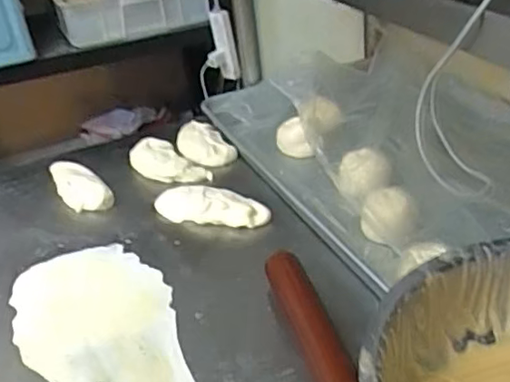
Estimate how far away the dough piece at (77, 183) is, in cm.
86.6
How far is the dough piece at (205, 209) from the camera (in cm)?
77.9
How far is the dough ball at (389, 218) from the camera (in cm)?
70.7
